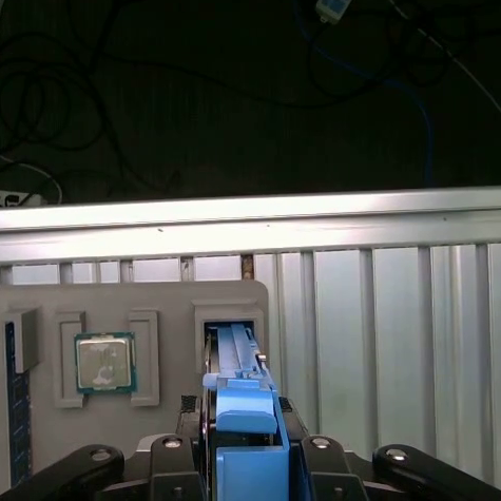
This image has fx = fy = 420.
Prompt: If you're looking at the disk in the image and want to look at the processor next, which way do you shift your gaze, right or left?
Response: Left.

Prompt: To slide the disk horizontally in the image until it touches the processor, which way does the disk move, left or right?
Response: Left.

